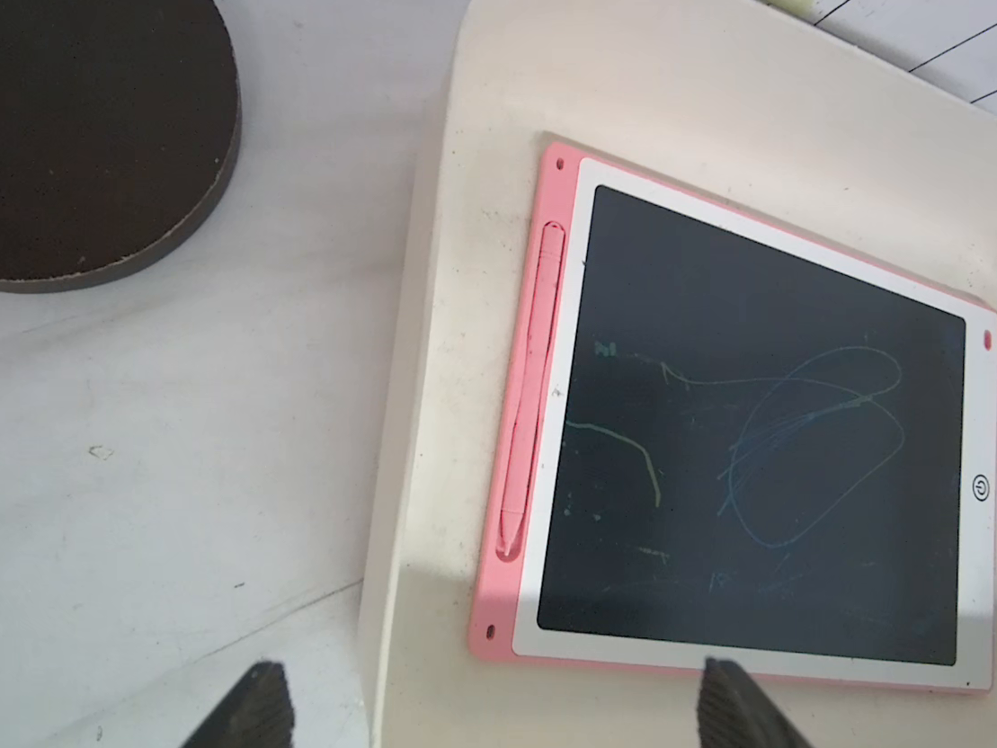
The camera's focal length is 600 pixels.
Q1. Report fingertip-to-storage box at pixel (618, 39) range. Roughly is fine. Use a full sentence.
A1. The gap from the gripper tips to the storage box at pixel (618, 39) is around 201 mm.

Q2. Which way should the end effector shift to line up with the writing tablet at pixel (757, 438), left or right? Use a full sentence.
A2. To center on the writing tablet at pixel (757, 438), the arm must translate right.

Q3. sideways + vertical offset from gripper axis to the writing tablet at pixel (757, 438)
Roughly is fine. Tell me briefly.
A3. Shift 118 mm to the right and 61 mm down.

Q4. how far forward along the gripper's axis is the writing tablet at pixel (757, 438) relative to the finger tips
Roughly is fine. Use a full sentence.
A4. To be level with the writing tablet at pixel (757, 438), the gripper must still advance 150 mm.

